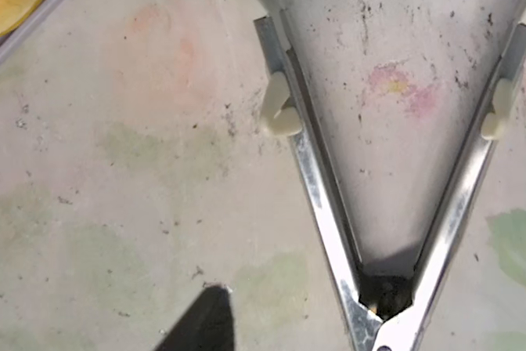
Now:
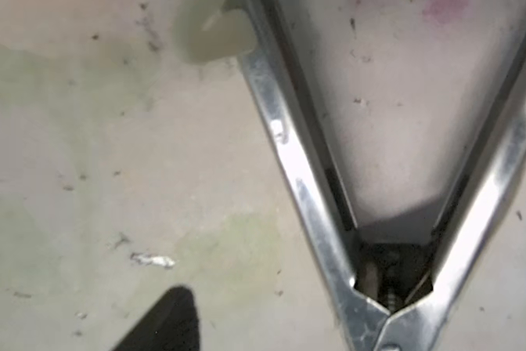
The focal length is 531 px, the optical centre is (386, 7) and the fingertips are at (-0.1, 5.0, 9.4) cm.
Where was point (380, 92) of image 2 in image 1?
[378, 164]
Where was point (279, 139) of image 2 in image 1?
[313, 196]
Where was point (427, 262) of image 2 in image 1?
[410, 290]
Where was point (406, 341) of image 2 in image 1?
[395, 345]
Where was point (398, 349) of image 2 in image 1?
out of view
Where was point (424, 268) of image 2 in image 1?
[408, 292]
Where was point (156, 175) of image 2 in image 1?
[226, 223]
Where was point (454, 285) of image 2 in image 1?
[427, 299]
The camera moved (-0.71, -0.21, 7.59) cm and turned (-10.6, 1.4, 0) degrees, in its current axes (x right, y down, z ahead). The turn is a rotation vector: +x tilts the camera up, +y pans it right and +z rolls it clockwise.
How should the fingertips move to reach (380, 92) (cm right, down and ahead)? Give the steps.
Same point in image 1: (378, 164)
Lens distortion: small, but non-square pixels can throw off triangulation
Depth by eye ~ 13.8 cm
Right of the camera = (x - centre x) * depth / focal length = (380 - 386) * 13.8 / 531 = -0.2 cm
Down from the camera = (y - centre y) * depth / focal length = (92 - 7) * 13.8 / 531 = 2.2 cm
From the fingertips = (right, down, depth) - fingertips = (-0.2, 2.2, 13.8) - (-0.1, 5.0, 9.4) = (-0.1, -2.8, 4.4) cm
Between the fingers? no
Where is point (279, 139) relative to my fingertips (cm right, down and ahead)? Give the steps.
Same point in image 1: (313, 196)
Lens distortion: small, but non-square pixels can throw off triangulation
Depth by eye ~ 12.4 cm
Right of the camera ~ -2.5 cm
Down from the camera ~ 2.9 cm
From the fingertips = (right, down, depth) - fingertips = (-2.5, 2.9, 12.4) - (-0.1, 5.0, 9.4) = (-2.4, -2.1, 3.0) cm
Between the fingers? no
